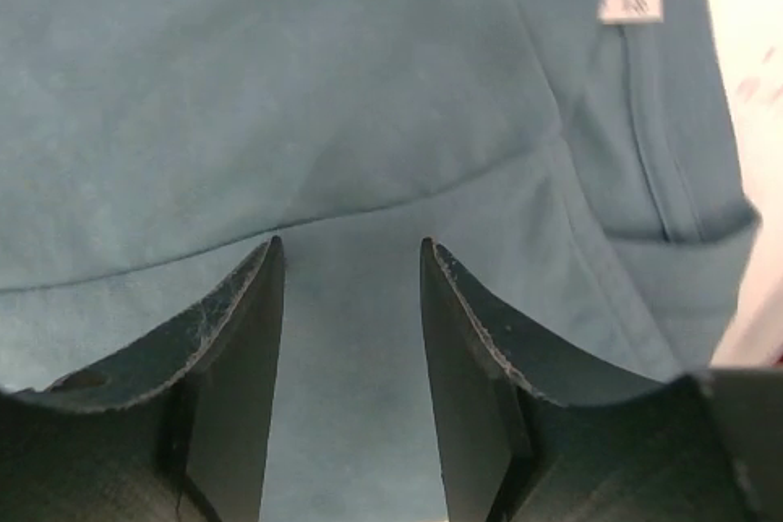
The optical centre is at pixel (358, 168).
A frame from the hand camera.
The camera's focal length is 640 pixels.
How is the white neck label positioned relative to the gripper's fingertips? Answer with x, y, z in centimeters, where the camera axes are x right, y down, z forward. 7.5, -6.5, 1.8
